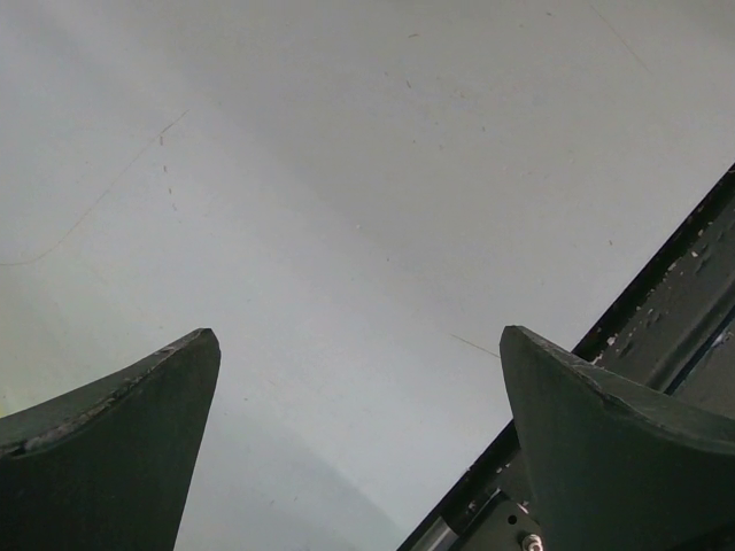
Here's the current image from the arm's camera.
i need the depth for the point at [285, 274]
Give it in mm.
334
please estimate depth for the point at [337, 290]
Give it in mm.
338
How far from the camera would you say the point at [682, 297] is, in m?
0.370
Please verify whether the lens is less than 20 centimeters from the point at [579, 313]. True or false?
False.
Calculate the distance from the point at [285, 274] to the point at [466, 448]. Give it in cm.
17.3
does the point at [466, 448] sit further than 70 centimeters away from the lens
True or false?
False.
